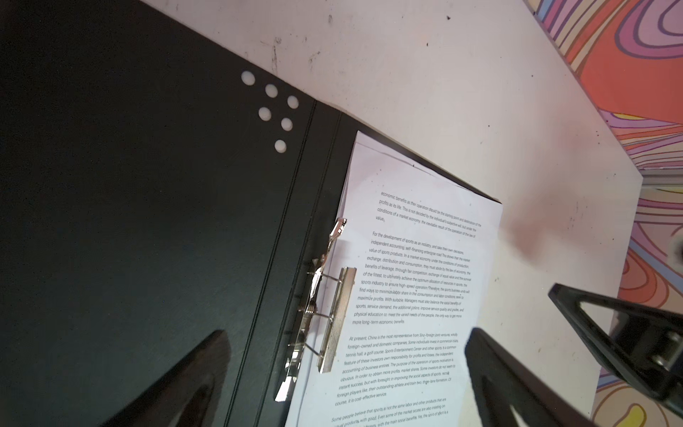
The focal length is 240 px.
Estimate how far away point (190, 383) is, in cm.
7.2
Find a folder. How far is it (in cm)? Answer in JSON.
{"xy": [167, 226], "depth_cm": 13.5}
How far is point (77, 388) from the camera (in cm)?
12.2
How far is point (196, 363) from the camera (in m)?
0.07
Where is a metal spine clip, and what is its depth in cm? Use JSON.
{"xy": [307, 312], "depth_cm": 17.2}
